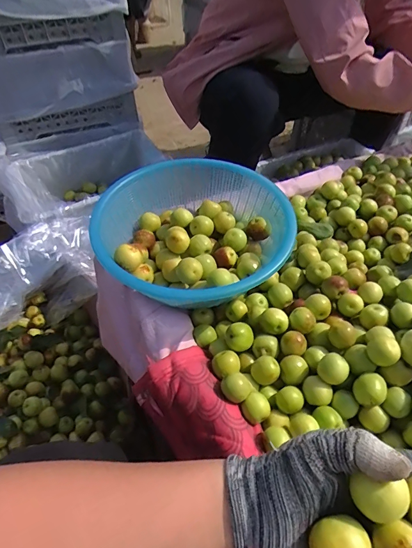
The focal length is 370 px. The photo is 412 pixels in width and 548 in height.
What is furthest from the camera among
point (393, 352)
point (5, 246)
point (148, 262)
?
point (5, 246)

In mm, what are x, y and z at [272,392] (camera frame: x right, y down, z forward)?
(80, 143, 448)

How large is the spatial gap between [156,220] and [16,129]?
0.947 metres

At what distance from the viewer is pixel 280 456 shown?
9.72 inches

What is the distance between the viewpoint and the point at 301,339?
46.0 cm

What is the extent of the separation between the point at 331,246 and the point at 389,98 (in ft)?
1.155

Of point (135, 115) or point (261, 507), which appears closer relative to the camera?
point (261, 507)

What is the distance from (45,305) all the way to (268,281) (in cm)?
62.2

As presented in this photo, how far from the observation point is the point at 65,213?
955mm

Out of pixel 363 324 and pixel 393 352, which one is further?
pixel 363 324

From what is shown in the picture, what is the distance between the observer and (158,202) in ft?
2.082

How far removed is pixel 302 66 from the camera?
1.018 m

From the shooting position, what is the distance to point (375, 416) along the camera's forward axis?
41.1 cm

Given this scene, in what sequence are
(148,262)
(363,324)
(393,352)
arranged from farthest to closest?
(148,262) > (363,324) > (393,352)

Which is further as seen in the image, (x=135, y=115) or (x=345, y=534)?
(x=135, y=115)

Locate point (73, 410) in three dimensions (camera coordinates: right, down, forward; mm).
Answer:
(-265, 274, 748)

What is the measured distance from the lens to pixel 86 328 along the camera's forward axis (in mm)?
885

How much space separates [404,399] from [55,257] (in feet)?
2.404

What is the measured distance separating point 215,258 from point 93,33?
82.8 centimetres

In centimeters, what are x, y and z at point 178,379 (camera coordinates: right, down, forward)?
(-3.3, 12.6, 44.5)

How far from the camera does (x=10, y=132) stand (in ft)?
4.180

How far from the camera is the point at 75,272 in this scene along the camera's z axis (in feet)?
2.763

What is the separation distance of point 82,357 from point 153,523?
61.9 cm
